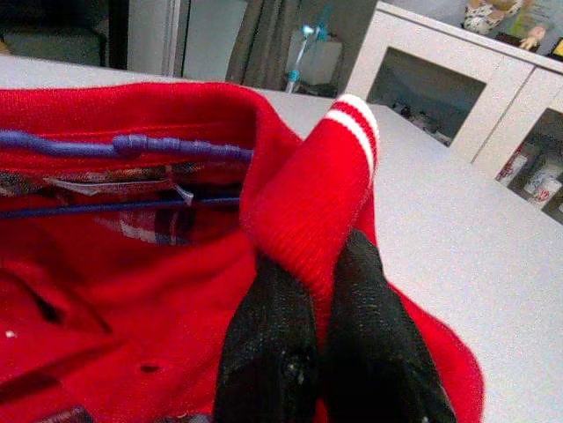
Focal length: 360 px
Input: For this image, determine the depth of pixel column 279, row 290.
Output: 6.1 centimetres
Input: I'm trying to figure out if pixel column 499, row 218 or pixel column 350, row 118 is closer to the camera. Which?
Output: pixel column 350, row 118
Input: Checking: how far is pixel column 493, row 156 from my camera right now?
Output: 83.1 centimetres
